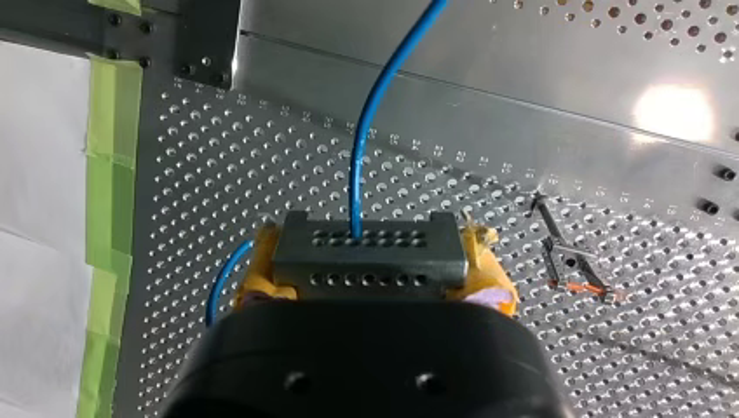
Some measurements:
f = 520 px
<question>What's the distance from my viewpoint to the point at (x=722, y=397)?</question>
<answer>I'd estimate 49.1 cm.</answer>
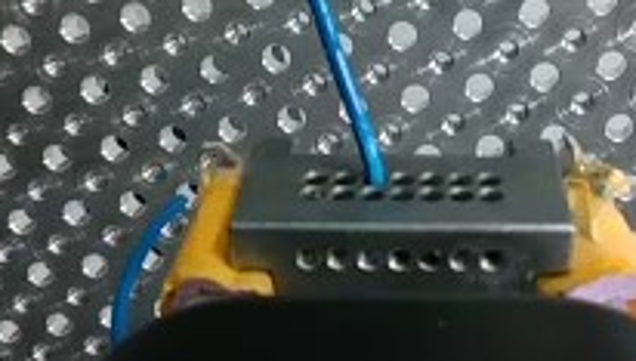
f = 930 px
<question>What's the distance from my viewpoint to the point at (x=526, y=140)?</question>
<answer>I'd estimate 31.0 cm.</answer>
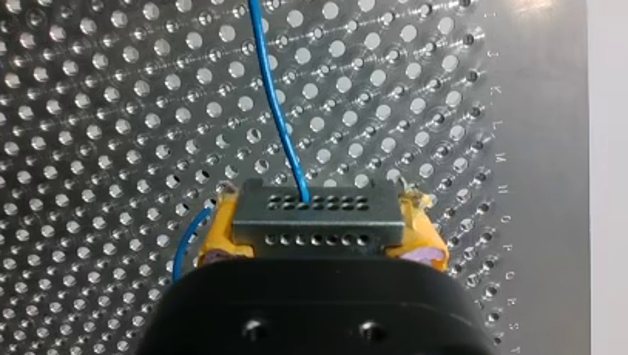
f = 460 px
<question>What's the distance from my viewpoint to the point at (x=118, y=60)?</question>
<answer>I'd estimate 30.3 cm.</answer>
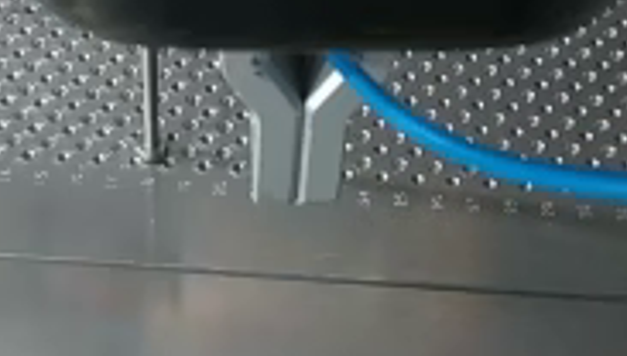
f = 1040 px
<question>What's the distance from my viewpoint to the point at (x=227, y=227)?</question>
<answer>I'd estimate 56.0 cm.</answer>
